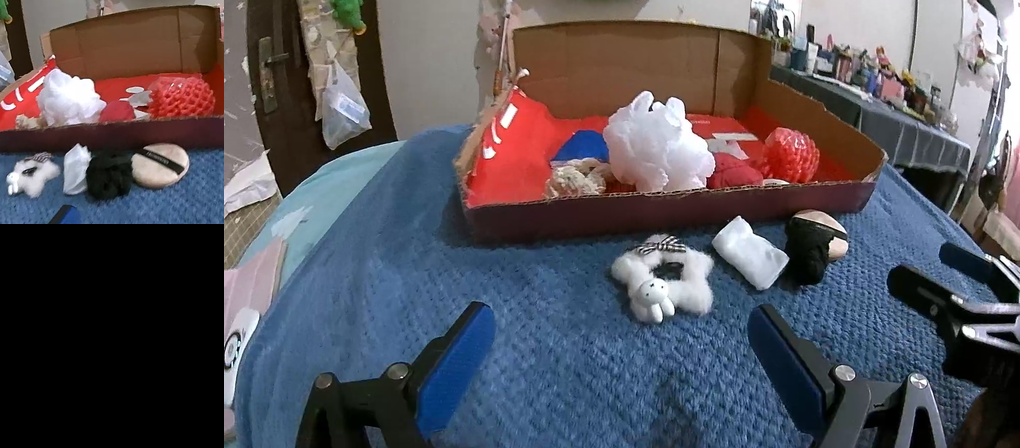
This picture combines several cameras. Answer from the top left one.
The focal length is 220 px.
The segment joining the white folded cloth @ (x=76, y=169) and the red knit ball @ (x=116, y=112) has a length of 8.3 cm.
The range from the camera to the red knit ball @ (x=116, y=112) is 25.5 cm.
In this image, the depth of the white folded cloth @ (x=76, y=169) is roughly 20.3 cm.
